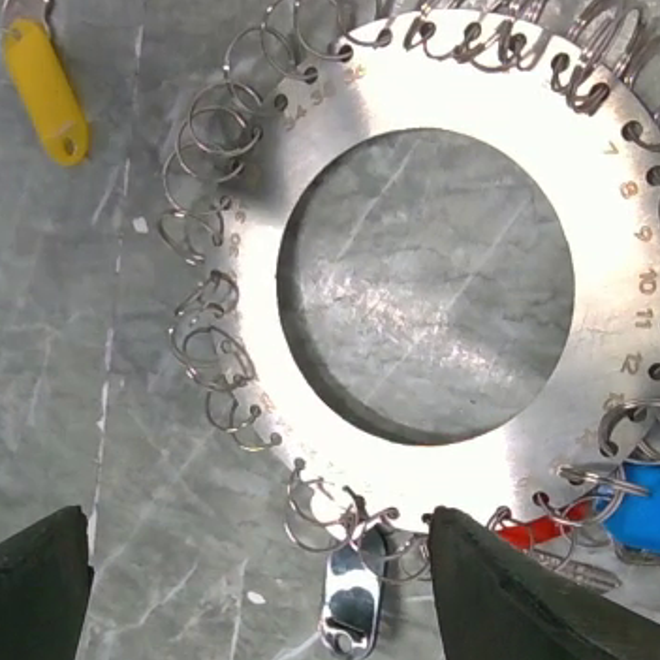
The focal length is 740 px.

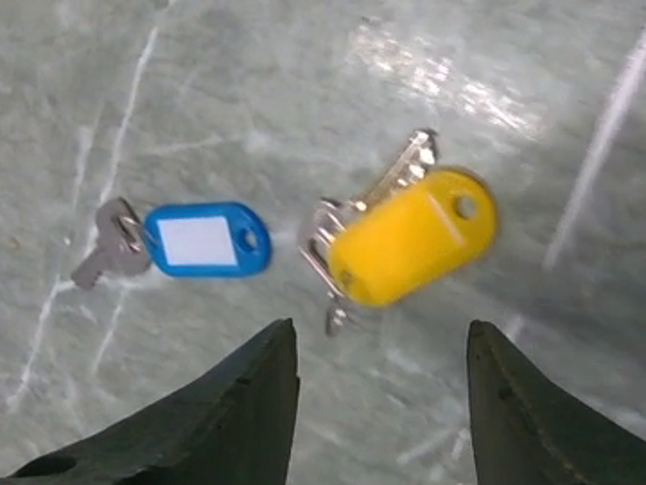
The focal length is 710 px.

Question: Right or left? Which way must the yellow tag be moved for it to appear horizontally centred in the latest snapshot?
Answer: left

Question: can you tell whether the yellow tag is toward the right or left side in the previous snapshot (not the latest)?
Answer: left

